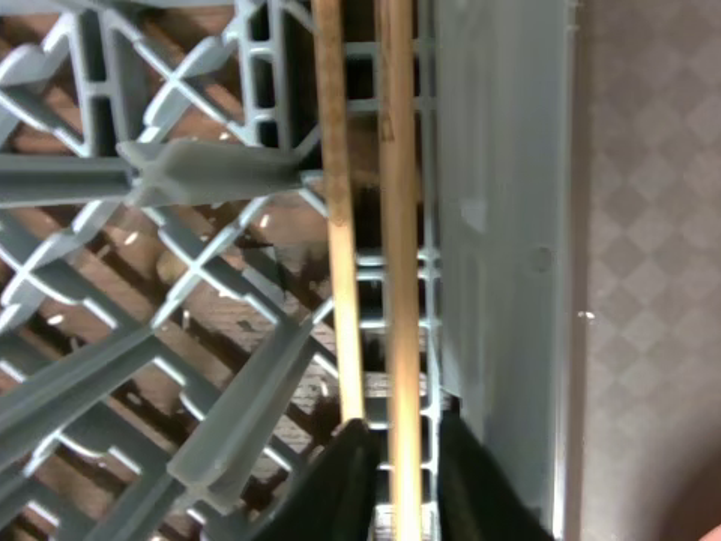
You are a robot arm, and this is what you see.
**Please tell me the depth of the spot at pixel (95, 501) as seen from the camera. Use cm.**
19.6 cm

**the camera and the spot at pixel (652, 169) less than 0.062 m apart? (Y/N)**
N

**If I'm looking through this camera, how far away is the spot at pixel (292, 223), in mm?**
161 mm

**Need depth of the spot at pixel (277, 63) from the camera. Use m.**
0.141 m

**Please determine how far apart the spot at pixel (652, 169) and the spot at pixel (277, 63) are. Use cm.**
12.0 cm

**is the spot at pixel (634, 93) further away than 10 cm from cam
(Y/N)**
Y

